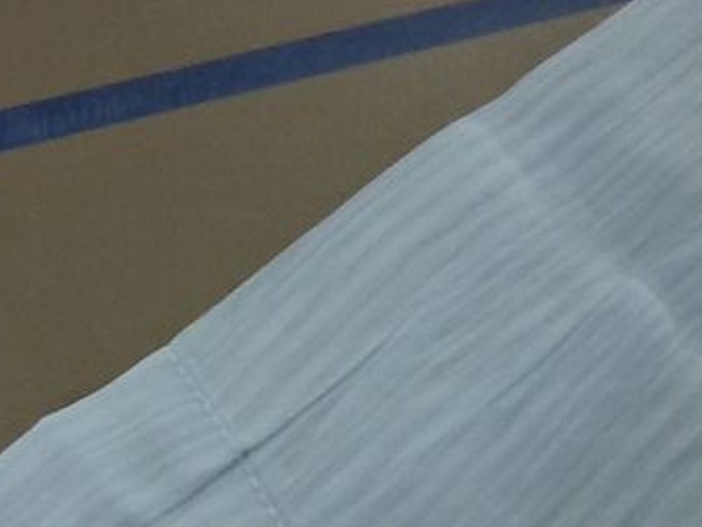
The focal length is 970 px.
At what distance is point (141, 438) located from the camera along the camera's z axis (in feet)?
0.56

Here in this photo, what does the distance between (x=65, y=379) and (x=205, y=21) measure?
0.09m

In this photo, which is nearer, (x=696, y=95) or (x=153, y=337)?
(x=153, y=337)

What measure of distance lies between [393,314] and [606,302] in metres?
0.04

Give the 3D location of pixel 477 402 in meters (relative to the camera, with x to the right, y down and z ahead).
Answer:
(0.024, 0.026, 0.183)

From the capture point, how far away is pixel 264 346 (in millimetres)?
183

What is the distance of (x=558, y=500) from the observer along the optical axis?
176mm

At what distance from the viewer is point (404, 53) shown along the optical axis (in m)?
0.22

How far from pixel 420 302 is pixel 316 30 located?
2.66 inches

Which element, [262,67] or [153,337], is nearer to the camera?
[153,337]

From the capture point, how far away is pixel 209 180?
0.651 feet

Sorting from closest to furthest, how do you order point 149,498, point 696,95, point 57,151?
point 149,498 < point 57,151 < point 696,95

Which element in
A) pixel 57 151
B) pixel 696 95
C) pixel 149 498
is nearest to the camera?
pixel 149 498

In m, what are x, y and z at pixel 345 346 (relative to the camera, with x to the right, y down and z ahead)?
(-0.001, 0.016, 0.185)

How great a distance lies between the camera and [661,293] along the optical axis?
0.20m

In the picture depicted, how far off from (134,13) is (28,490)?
106mm

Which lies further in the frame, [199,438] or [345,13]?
[345,13]

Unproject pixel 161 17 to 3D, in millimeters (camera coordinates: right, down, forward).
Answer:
(-41, -54, 214)

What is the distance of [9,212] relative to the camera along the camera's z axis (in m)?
0.19

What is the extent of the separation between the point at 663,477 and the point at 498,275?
0.05 meters

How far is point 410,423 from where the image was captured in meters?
0.18

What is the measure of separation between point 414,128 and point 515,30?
3.5 cm

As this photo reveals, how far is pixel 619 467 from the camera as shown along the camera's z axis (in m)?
0.18
